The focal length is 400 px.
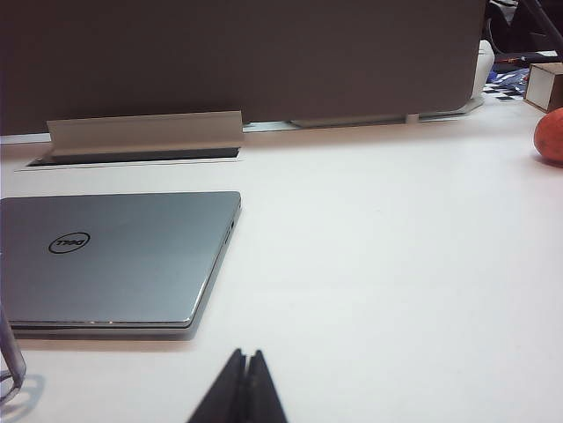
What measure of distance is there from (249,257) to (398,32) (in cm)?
48.2

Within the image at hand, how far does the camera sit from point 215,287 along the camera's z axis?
14.69 inches

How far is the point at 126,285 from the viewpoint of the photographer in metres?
0.35

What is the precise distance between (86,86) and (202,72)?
0.22 metres

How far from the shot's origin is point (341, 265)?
0.39 meters

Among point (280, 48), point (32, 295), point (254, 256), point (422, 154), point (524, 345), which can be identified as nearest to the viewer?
point (524, 345)

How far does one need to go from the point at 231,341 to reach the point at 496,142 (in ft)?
1.79

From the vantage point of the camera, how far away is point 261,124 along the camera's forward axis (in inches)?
32.20

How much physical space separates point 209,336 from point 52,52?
0.65m

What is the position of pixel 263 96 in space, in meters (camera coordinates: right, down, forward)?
(-0.042, -0.208, 0.732)

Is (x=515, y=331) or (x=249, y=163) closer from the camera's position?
(x=515, y=331)

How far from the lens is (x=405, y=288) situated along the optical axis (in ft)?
1.16

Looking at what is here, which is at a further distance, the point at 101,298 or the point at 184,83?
the point at 184,83

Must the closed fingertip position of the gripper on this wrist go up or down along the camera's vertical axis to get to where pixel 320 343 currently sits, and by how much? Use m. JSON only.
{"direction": "down", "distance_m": 0.064}

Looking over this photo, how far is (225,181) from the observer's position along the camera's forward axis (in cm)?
58.2

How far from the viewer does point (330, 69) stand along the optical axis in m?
0.70

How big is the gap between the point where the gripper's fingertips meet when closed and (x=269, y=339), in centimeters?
22.6

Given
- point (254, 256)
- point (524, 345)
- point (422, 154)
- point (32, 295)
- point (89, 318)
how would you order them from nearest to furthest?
point (524, 345), point (89, 318), point (32, 295), point (254, 256), point (422, 154)

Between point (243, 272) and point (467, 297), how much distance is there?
201 mm

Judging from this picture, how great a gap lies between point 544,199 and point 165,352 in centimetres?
44.6

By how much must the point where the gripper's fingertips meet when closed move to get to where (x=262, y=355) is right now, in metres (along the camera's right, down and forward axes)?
(-0.009, 0.070, 0.201)

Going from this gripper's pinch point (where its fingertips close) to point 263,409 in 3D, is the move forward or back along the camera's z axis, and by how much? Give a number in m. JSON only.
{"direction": "back", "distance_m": 0.017}

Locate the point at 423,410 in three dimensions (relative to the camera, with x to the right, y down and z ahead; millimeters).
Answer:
(86, 125, 253)

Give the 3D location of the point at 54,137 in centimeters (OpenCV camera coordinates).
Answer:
(-43.9, -13.7, 76.3)

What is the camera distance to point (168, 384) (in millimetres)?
282

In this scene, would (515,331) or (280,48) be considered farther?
(280,48)

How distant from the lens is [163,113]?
0.76 metres
